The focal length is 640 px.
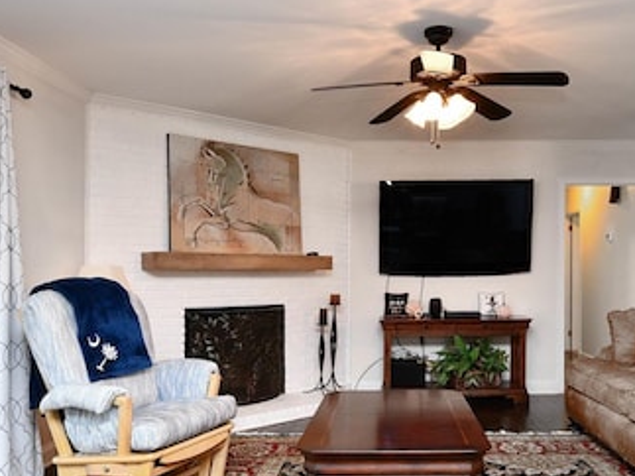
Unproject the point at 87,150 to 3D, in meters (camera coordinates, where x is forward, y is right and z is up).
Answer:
(4.57, -1.55, 0.58)

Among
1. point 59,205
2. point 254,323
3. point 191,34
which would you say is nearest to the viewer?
point 191,34

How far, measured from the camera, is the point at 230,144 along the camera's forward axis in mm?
5171

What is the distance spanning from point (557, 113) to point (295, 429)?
3.04 meters

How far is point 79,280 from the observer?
11.0 ft

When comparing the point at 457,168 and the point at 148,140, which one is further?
the point at 457,168

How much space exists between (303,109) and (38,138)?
178cm

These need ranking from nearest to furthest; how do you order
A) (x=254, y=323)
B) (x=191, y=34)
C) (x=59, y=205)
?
(x=191, y=34), (x=59, y=205), (x=254, y=323)

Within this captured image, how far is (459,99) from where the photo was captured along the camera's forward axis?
323cm

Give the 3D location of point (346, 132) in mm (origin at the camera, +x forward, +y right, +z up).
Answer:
(5517, 265, 879)

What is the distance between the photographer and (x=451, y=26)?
319cm

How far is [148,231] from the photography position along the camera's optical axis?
478 cm

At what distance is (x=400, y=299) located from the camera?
5709mm

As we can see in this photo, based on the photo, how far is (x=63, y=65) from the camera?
3.98 metres

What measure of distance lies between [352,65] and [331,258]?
6.65 ft

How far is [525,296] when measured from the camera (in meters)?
5.71

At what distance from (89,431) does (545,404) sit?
377cm

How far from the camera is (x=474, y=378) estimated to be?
5.37m

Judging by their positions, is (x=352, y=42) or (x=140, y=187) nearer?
(x=352, y=42)

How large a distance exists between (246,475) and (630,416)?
6.91ft

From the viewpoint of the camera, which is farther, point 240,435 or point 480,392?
point 480,392

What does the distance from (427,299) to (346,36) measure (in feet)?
10.0

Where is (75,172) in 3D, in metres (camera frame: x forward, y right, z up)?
(4.40, -1.57, 0.42)
